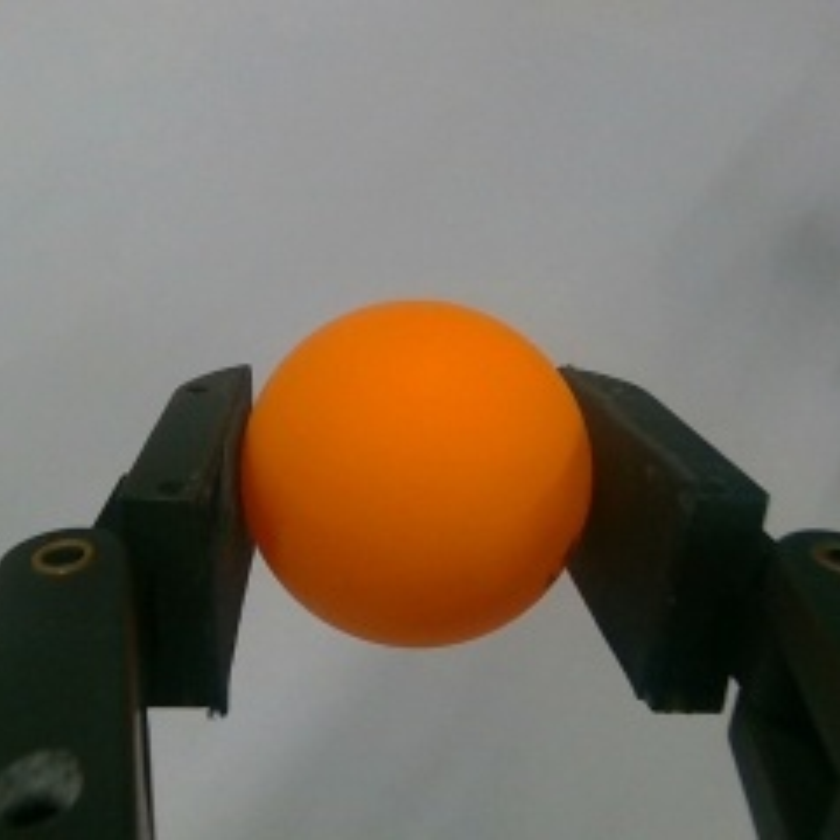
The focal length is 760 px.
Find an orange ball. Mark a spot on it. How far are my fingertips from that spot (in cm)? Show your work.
Where the fingertips would meet: at (393, 433), depth ≈ 11.2 cm
Orange ball: at (414, 439), depth ≈ 8.3 cm
Ahead = object depth - fingertip depth = 8.3 - 11.2 = -2.9 cm
Right of the fingertips ≈ 0.0 cm
Down from the fingertips ≈ 0.0 cm
Total distance = sqrt(ahead^2 + right^2 + down^2) = sqrt((-2.9)^2 + 0.0^2 + 0.0^2) = 2.9 cm
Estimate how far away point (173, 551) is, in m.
0.076
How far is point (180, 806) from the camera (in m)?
0.209
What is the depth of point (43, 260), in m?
0.275
